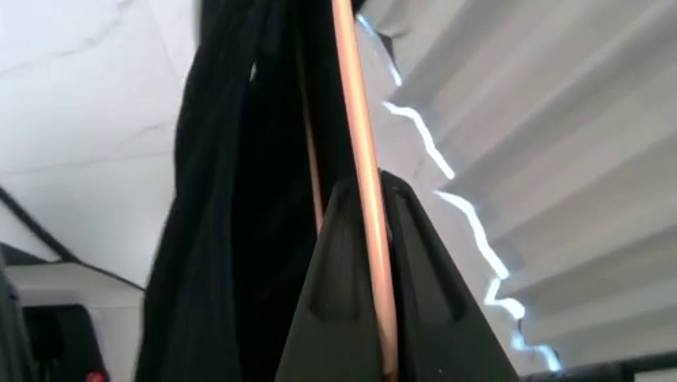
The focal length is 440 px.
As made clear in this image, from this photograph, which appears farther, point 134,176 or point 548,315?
point 548,315

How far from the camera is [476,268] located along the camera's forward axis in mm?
1507

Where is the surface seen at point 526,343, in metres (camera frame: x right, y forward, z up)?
(0.607, 1.425, -0.490)

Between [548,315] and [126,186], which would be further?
[548,315]

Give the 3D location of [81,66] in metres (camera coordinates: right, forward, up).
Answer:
(-0.720, 1.225, 0.349)

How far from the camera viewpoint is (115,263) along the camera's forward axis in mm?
1042

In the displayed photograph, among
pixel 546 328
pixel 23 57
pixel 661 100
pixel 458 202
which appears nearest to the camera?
pixel 661 100

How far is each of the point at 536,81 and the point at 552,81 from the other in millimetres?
54

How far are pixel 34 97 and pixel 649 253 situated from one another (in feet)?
5.238

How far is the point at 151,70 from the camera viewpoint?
1330 millimetres

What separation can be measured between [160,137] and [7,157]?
1.184 feet

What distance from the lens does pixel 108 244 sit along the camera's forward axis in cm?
105.5

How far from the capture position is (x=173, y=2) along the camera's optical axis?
1482mm

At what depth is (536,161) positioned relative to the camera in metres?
1.337

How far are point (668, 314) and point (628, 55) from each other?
630 mm

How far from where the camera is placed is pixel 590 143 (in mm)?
1170

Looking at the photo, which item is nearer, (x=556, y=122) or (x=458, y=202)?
(x=556, y=122)

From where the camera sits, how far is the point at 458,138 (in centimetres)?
159.7

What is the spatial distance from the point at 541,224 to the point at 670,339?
0.431 m

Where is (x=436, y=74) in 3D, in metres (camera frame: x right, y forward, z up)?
(0.343, 1.558, 0.407)

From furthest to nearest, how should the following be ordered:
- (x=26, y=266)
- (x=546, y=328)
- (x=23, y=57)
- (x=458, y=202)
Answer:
1. (x=458, y=202)
2. (x=546, y=328)
3. (x=23, y=57)
4. (x=26, y=266)

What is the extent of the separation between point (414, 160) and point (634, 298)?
79.1 centimetres

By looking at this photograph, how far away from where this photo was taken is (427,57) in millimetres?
1521
